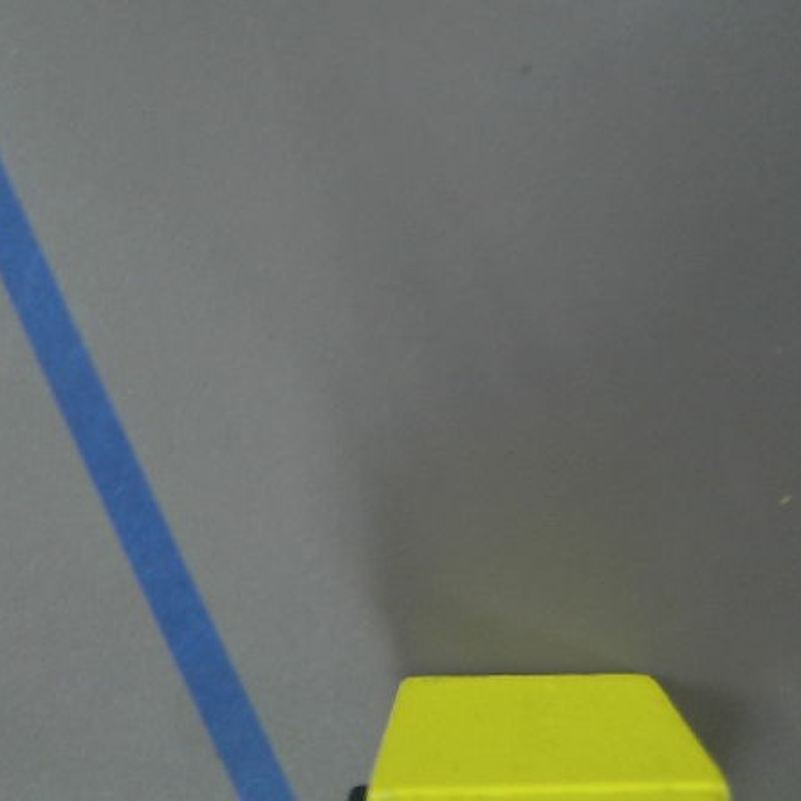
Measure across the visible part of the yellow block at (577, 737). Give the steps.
Actual span: about 5.0 cm
Opposite edges: (385, 737), (693, 737)
Apparent span = 693 - 385 = 308 px
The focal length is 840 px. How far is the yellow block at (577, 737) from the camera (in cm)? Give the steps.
Distance from the camera = focal length * actual span / apparent span = 840 * 5.0 / 308 = 13.6 cm
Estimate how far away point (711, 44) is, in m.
0.17
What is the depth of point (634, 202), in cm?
17.2
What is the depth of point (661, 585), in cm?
16.8
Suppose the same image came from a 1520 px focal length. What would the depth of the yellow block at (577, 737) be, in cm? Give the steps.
Distance from the camera = focal length * actual span / apparent span = 1520 * 5.0 / 308 = 24.7 cm
